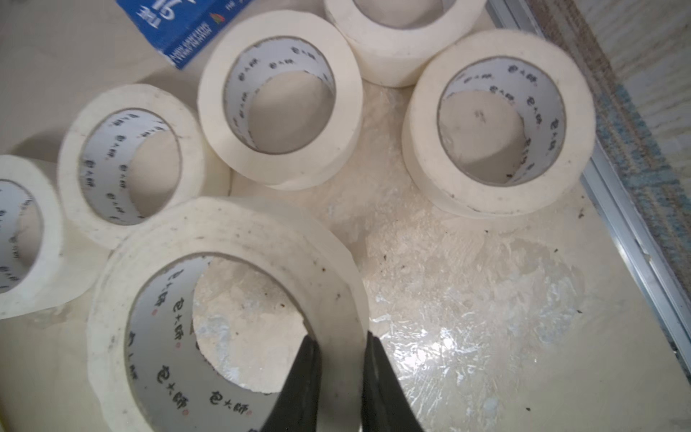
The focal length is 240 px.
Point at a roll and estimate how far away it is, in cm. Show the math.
Pixel: (277, 42)
Opposite edges: (199, 89), (362, 109)
Span in pixels = √((362 − 199)² + (109 − 89)²) = 164 px
Real span ≈ 11.8 cm
Distance = focal length × real span ÷ span in pixels = 240 × 11.8 ÷ 164 = 17.3 cm
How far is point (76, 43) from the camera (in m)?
0.23
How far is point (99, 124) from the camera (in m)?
0.18
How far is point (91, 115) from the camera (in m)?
0.18
